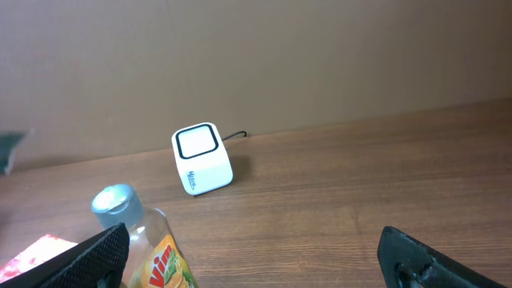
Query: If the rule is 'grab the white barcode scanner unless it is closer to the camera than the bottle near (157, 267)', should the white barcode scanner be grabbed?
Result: yes
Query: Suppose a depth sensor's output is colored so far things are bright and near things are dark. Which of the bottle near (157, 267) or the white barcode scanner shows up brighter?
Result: the white barcode scanner
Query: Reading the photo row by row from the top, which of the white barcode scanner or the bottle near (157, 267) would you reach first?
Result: the white barcode scanner
